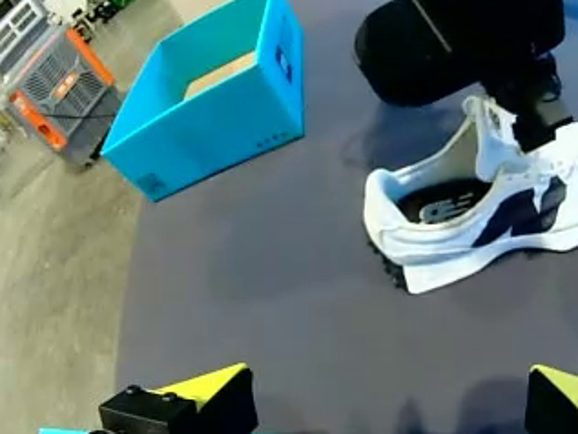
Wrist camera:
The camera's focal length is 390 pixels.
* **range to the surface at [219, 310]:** 46.1 cm
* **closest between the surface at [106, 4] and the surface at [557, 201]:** the surface at [557, 201]
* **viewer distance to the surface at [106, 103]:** 297.6 cm
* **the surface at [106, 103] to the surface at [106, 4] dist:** 546.1 cm
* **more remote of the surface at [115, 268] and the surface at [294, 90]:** the surface at [115, 268]
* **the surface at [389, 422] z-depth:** 29.7 cm
